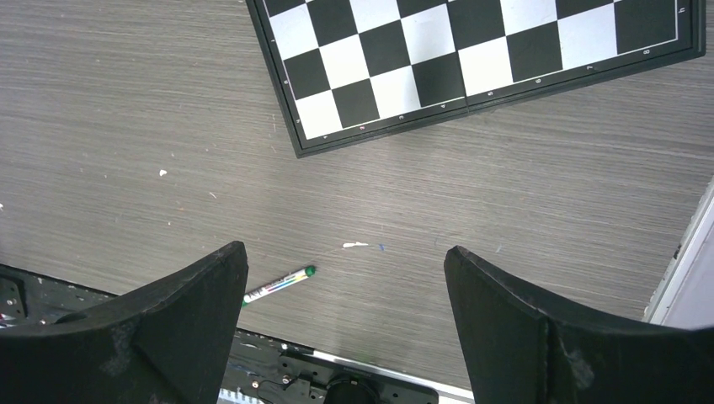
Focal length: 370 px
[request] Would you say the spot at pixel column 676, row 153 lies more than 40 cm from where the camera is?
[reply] no
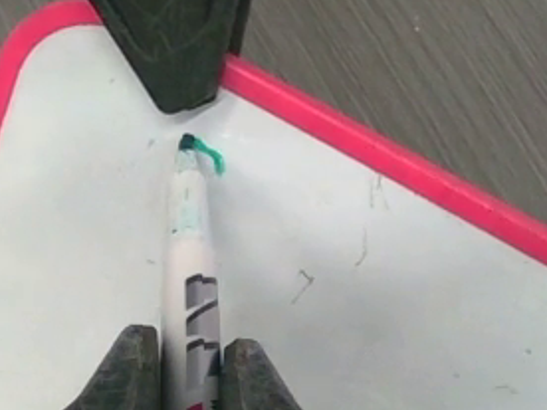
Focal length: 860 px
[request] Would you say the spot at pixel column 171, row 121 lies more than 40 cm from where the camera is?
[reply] no
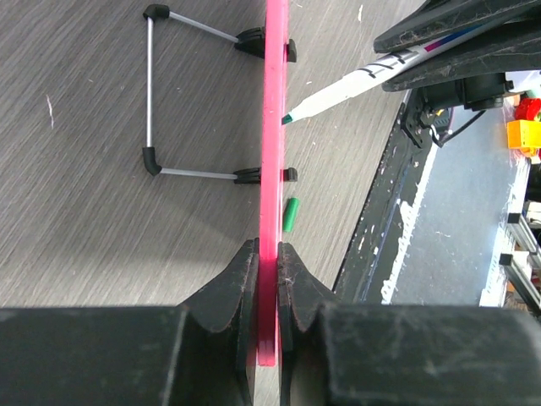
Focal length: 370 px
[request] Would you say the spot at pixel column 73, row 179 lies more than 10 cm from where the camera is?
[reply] yes
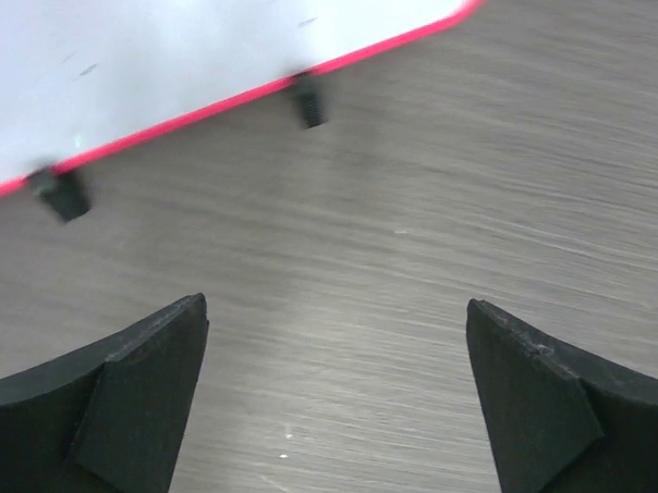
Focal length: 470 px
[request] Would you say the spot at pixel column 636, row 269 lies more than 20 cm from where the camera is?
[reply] yes
